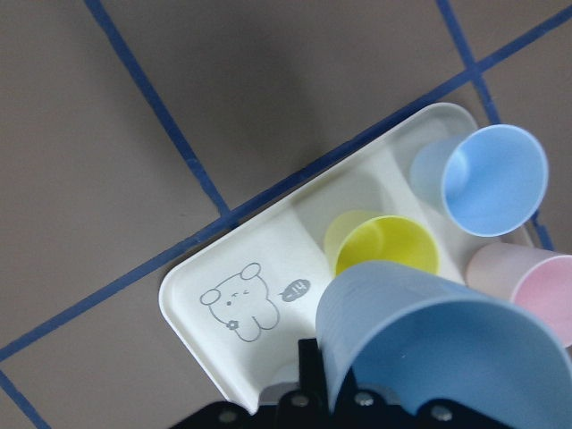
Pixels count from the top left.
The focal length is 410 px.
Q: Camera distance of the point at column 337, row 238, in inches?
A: 11.9 inches, roughly.
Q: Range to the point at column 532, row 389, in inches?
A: About 5.7 inches from the camera.
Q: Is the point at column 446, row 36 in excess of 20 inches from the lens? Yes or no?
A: no
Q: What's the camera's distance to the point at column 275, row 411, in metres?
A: 0.113 metres.
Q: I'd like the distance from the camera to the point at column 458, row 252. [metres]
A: Roughly 0.376 metres.
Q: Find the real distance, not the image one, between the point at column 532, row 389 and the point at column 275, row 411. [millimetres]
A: About 94 millimetres, straight-line.
